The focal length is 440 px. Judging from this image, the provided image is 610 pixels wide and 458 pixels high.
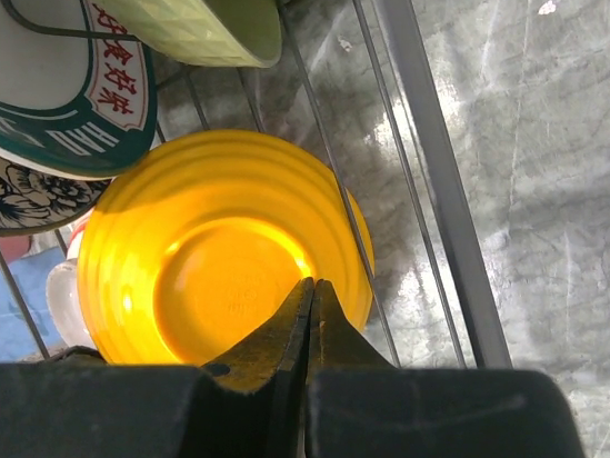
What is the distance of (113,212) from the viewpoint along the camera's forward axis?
166 mm

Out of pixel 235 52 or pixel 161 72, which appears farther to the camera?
pixel 161 72

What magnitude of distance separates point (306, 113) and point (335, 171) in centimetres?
3.0

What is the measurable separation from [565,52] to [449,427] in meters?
0.158

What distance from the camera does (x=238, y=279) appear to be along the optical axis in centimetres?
16.0

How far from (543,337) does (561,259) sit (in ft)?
0.116

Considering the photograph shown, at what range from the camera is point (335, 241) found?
17.4 cm

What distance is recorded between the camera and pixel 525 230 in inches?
6.60

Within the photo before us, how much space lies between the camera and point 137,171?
171 millimetres

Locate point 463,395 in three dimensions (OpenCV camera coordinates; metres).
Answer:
(0.012, 0.012, 0.032)

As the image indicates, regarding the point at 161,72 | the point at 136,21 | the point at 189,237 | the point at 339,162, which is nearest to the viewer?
the point at 136,21

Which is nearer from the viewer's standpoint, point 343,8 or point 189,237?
point 189,237

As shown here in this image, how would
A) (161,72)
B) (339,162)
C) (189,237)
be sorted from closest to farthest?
(189,237), (339,162), (161,72)

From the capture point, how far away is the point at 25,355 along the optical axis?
0.440 m

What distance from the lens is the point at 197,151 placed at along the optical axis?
17.1 centimetres

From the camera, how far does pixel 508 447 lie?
29mm

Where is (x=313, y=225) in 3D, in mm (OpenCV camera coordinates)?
(4, -1, 170)

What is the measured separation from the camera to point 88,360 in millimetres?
184

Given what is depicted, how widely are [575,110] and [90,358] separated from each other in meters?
0.212

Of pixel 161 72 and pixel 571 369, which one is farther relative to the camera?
pixel 161 72

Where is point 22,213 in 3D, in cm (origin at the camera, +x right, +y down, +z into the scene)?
(-8.7, -0.5, 14.0)

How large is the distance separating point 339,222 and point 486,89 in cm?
7.6

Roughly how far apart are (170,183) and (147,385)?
0.140 meters
